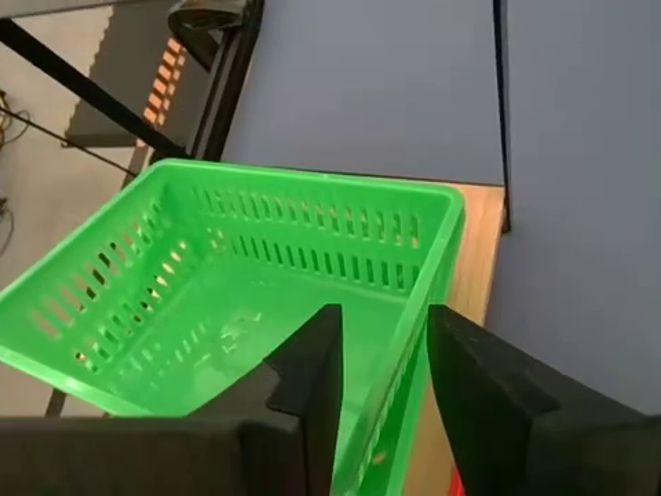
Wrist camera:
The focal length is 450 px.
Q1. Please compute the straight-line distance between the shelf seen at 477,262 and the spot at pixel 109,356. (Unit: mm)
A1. 171 millimeters

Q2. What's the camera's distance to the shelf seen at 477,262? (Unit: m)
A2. 0.201 meters

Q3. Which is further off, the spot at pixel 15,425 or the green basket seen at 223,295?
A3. the green basket seen at 223,295

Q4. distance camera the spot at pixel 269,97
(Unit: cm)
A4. 34.3 centimeters

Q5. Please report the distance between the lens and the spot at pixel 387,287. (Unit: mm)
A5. 196 millimeters

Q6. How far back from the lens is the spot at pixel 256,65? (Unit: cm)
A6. 35.8 centimeters

